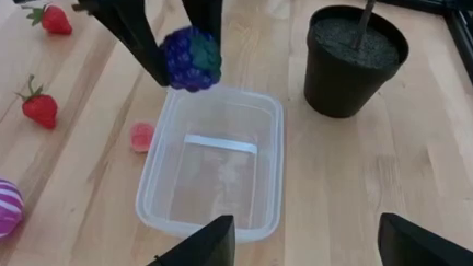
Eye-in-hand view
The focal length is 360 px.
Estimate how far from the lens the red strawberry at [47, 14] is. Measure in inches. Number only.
17
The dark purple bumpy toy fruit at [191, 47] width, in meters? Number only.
0.04
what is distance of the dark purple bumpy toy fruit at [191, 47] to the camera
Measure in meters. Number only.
0.26
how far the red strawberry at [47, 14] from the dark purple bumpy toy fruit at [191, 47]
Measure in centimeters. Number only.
30
